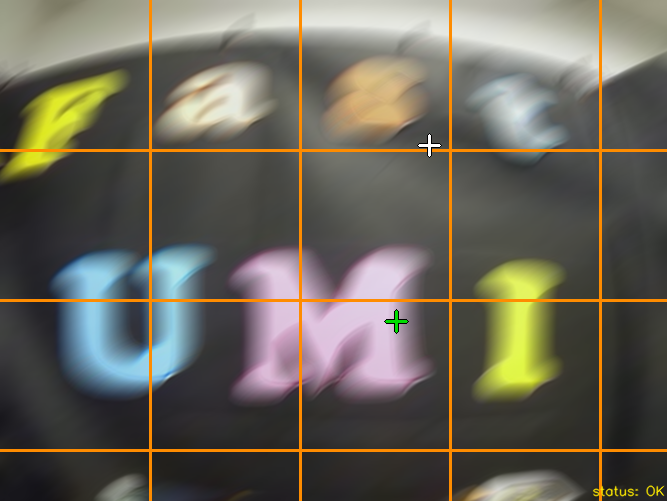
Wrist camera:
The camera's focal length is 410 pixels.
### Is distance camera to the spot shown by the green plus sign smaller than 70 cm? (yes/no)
no

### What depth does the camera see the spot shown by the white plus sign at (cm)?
Measured from the camera, the spot shown by the white plus sign is 95.3 cm away.

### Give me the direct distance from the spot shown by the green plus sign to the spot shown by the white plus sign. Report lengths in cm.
The distance separating the spot shown by the green plus sign and the spot shown by the white plus sign is roughly 48.7 cm.

